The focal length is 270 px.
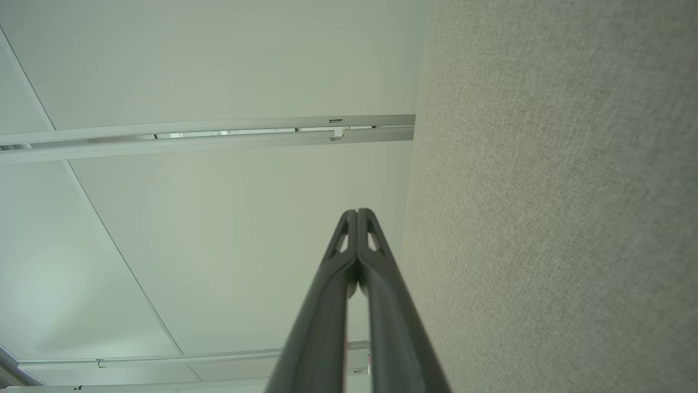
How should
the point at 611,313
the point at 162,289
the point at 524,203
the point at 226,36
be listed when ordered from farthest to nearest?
the point at 162,289 > the point at 226,36 > the point at 524,203 > the point at 611,313

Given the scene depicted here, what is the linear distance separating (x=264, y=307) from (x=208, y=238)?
1.125ft

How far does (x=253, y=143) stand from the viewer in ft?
2.189

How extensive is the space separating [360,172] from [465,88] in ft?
1.644

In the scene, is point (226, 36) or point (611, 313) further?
point (226, 36)

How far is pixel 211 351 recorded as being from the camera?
3.440ft

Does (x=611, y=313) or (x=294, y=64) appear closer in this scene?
(x=611, y=313)

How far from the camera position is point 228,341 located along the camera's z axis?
1.032 m

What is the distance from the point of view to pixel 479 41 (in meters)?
0.220

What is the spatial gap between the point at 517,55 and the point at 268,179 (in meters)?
0.638

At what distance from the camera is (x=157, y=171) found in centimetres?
67.9

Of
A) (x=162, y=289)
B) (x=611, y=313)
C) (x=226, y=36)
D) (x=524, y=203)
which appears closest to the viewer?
(x=611, y=313)

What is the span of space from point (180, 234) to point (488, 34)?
0.860 meters

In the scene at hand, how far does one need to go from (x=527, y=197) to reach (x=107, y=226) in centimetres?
97.7

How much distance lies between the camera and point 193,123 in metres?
0.630

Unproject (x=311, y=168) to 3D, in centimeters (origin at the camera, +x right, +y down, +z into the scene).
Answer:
(-9.9, -7.2, 71.8)

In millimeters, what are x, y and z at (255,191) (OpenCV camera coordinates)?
(-254, -11, 734)

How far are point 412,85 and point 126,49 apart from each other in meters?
0.626

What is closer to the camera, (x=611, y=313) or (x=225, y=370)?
(x=611, y=313)

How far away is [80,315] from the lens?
0.875 metres

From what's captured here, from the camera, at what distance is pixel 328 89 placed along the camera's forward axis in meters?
0.625

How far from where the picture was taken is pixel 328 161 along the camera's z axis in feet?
2.342

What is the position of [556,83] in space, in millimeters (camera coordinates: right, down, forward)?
(118, -64, 148)
